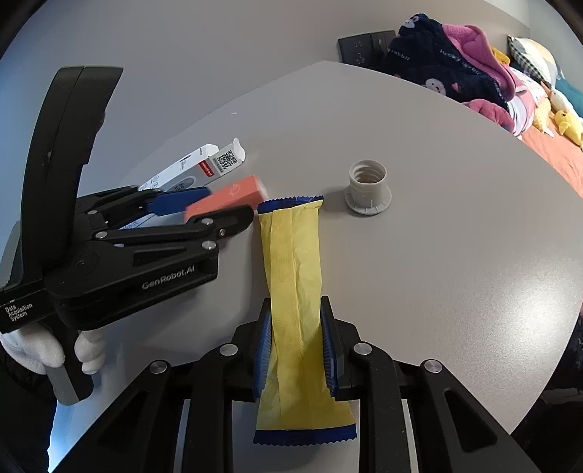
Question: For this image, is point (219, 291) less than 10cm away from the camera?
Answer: no

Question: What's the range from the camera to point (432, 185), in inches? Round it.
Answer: 6in

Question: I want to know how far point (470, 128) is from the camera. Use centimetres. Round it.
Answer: 17cm

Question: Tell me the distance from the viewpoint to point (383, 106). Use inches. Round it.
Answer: 9in

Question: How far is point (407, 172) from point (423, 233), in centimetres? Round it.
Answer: 6cm

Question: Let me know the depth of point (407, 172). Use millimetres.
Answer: 161mm

